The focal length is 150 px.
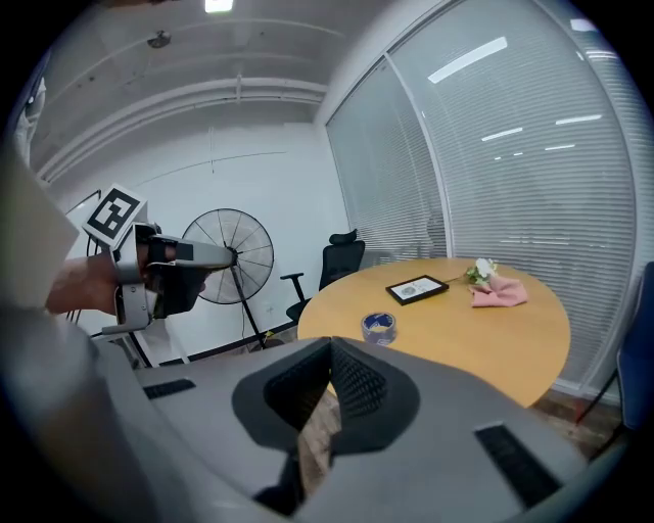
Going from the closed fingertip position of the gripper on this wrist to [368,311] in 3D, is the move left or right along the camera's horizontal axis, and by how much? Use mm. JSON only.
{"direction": "right", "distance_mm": 139}

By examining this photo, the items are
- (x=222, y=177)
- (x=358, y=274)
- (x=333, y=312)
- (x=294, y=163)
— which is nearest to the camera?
(x=333, y=312)

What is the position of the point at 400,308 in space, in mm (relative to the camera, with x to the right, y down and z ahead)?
(230, 152, 470)

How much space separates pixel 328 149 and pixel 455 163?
1.408 meters

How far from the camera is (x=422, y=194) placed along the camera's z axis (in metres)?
0.891

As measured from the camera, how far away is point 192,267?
14.9cm

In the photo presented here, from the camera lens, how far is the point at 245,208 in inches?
56.99

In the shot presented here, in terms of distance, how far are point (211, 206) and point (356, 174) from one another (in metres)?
1.505

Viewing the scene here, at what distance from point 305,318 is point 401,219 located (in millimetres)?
1012

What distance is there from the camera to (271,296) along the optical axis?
1.629 meters

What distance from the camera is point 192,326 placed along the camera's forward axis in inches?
49.83

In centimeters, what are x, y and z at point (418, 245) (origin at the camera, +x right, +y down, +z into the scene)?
(65.1, -12.6, 104.0)

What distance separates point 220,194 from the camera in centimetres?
133.0

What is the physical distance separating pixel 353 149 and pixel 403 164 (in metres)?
0.607

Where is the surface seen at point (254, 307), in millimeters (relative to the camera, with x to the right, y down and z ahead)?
(-824, 498, 1568)

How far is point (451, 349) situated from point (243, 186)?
193.1 centimetres

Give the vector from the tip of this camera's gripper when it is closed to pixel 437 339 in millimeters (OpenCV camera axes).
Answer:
(260, 127, 190)

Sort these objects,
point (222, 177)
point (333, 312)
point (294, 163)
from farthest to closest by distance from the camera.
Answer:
1. point (294, 163)
2. point (222, 177)
3. point (333, 312)

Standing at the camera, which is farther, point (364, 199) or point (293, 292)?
point (293, 292)

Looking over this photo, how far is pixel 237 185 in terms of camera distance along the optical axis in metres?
1.391

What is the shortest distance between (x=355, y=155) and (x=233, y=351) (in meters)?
2.408

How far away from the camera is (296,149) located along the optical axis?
1.597m

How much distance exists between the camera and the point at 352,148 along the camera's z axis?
4.240 ft

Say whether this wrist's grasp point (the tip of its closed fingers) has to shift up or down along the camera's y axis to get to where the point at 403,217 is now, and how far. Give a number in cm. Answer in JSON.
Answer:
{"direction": "up", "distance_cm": 40.3}

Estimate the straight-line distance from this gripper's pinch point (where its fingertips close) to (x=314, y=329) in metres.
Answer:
0.400

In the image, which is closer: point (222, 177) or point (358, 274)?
point (358, 274)

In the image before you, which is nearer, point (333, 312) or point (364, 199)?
point (333, 312)
